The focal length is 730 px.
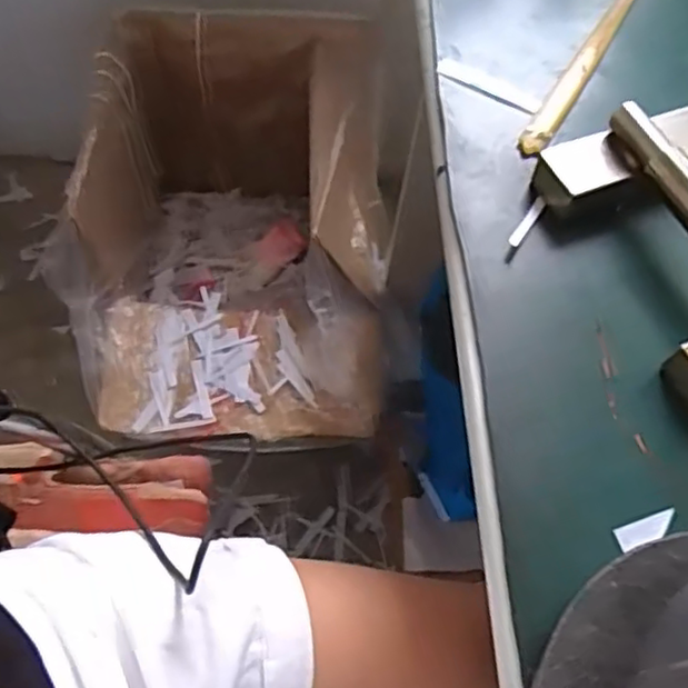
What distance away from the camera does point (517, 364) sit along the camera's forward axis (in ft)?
1.31

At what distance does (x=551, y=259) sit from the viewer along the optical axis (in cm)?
43.1

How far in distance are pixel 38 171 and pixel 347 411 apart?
81.0cm

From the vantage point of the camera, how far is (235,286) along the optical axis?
113.3cm

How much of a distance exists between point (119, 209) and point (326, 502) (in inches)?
20.04

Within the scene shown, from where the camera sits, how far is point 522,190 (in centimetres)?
45.3

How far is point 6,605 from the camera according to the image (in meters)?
0.41

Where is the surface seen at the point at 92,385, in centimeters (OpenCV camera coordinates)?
(-29.5, 4.8, 86.2)

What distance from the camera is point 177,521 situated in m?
0.58

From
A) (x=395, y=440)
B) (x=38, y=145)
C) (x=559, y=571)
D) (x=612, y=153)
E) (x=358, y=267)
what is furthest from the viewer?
(x=38, y=145)

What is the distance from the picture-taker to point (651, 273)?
0.44 metres

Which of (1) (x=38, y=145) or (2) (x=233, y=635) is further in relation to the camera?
(1) (x=38, y=145)

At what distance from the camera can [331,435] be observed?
2.859ft

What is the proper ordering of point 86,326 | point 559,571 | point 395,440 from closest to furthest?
point 559,571 → point 86,326 → point 395,440

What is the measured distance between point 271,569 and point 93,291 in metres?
0.46

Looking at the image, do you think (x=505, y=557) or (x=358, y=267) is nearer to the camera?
(x=505, y=557)

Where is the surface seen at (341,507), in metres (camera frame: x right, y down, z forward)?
(-0.003, 0.240, 1.081)

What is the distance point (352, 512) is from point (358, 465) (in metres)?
0.08

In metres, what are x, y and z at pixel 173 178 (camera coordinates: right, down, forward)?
(-0.270, -0.263, 1.165)

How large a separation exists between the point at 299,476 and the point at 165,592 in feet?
2.13

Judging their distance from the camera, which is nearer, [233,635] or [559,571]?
[559,571]

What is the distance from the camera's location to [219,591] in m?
0.47

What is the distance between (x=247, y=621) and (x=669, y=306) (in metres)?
0.32
